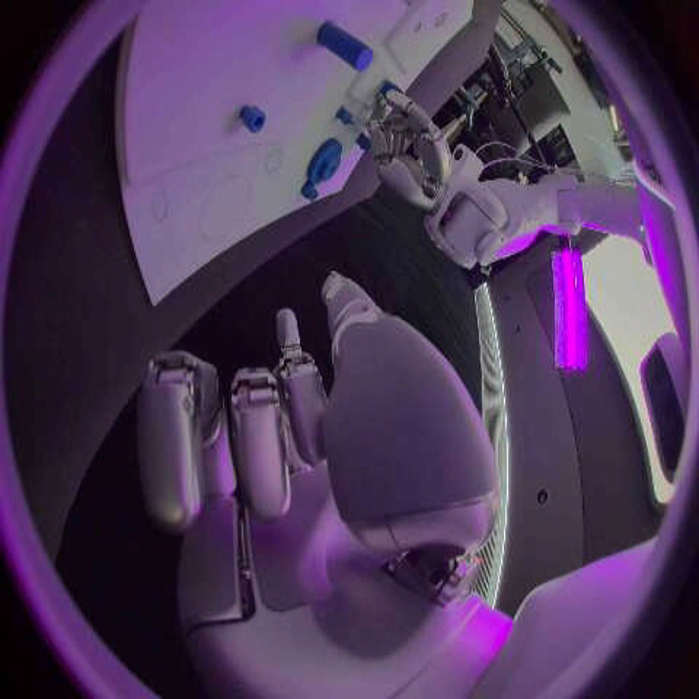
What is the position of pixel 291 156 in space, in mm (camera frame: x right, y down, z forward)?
(-59, -174, 175)

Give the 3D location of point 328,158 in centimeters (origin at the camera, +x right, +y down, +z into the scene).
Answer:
(-2.1, -20.5, 21.4)

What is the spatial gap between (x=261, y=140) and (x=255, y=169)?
1.09 inches

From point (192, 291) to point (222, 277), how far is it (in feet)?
0.179

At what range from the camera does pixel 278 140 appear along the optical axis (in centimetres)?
14.0

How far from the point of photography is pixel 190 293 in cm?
19.6

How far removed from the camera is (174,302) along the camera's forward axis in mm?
175

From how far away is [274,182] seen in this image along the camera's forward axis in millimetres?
188

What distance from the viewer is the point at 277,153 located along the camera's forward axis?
0.153m

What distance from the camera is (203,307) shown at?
24.5cm

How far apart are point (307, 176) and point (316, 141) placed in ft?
0.162

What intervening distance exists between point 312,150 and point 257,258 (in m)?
0.176

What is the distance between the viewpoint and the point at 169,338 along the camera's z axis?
20.1 centimetres

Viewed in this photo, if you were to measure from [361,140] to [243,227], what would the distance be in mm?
222

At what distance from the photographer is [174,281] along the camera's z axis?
0.148 meters

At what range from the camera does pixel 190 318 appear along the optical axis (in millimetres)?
226

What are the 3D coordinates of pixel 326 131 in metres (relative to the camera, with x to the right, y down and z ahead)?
(-0.021, -0.214, 0.183)
